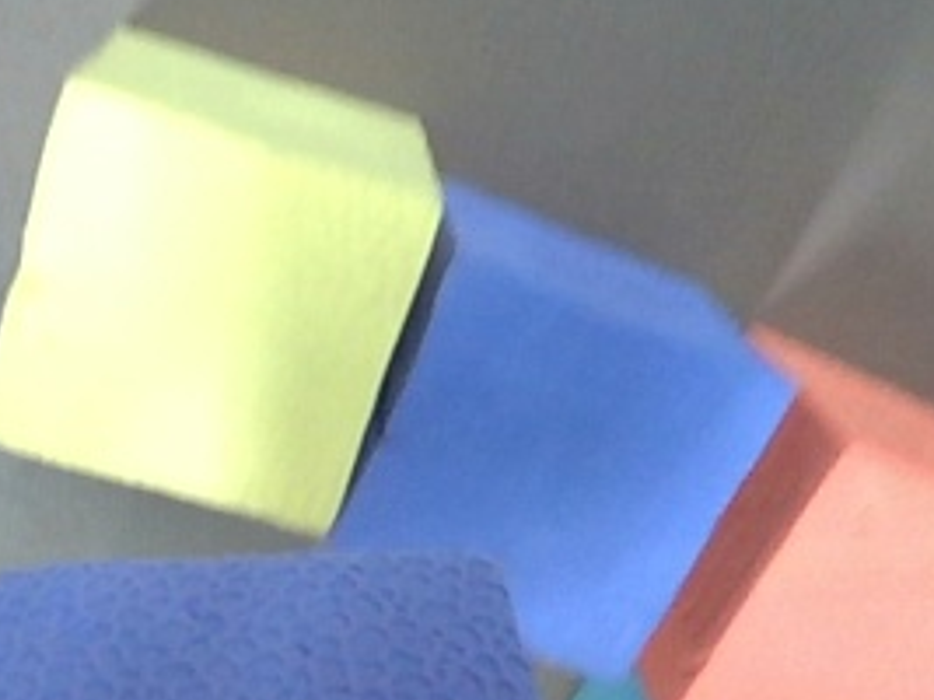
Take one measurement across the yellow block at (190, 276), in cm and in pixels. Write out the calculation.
Real size: about 5.8 cm
Opposite edges: (27, 225), (397, 341)
Size in the image = sqrt((397 - 27)^2 + (341 - 225)^2) = 388 px
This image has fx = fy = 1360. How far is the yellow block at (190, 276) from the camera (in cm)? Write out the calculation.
Distance = focal length * real size / size in the image = 1360 * 5.8 / 388 = 20.3 cm
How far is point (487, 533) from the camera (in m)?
0.22
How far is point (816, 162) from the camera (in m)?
0.26
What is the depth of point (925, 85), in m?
0.26
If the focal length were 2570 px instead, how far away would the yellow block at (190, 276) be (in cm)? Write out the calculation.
Distance = focal length * real size / size in the image = 2570 * 5.8 / 388 = 38.4 cm
